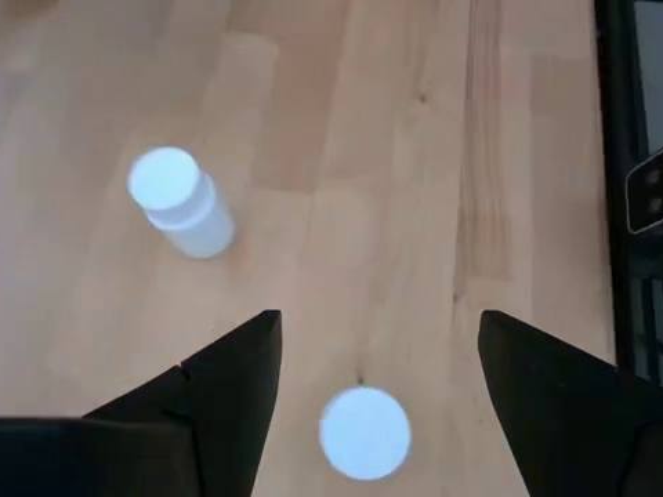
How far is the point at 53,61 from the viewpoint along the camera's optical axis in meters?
0.338

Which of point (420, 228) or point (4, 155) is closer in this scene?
point (420, 228)

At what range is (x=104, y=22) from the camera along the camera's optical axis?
1.146 feet

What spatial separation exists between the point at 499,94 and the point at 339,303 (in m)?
0.187

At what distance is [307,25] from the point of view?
1.118ft

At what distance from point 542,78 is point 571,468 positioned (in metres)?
0.314

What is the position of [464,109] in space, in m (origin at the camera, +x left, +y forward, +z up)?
(-0.092, 0.311, 0.096)

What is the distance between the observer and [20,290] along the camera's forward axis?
277 mm

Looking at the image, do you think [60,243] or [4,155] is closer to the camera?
[60,243]

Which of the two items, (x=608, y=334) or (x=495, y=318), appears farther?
(x=608, y=334)

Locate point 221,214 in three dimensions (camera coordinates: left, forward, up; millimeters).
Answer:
(64, 258, 19)

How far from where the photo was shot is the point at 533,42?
1.080ft

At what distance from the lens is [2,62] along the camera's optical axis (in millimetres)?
339

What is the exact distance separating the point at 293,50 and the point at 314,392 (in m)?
0.244

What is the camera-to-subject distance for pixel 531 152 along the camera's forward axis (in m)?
0.298

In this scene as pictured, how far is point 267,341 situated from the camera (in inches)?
3.54

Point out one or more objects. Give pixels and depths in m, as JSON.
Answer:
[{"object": "bottle", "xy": [365, 434], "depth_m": 0.179}]

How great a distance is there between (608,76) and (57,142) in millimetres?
392
